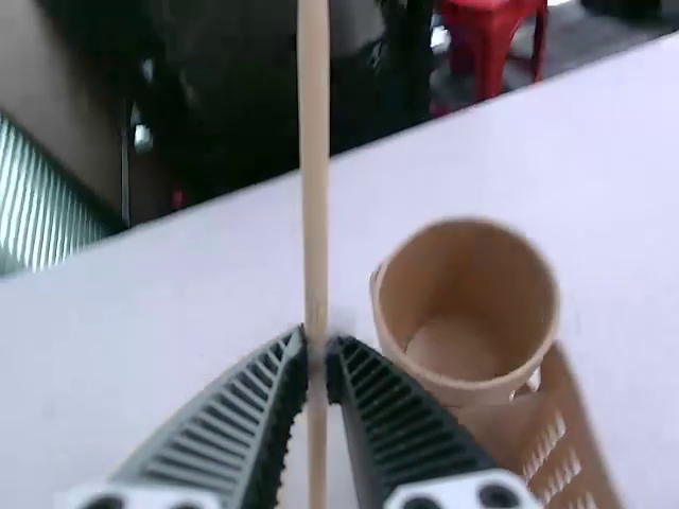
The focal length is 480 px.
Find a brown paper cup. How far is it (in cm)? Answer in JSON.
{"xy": [465, 296], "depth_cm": 25.4}
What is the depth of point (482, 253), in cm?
22.5
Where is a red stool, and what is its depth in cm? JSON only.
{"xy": [486, 25], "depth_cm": 120.9}
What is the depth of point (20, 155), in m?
0.98
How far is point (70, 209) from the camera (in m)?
1.11
